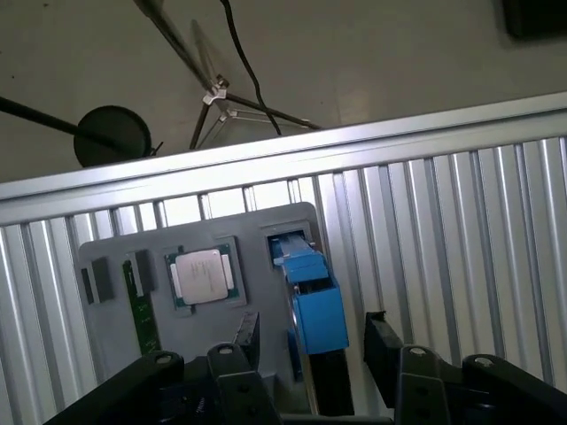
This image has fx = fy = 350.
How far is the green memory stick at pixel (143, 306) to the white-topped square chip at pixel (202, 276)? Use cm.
5.5 cm
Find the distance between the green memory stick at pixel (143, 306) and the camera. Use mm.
288 mm
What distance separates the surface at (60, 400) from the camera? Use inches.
11.9 in
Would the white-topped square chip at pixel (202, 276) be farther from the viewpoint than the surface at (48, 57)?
no
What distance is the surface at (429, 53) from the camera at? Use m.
1.124 m
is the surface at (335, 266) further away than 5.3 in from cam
yes
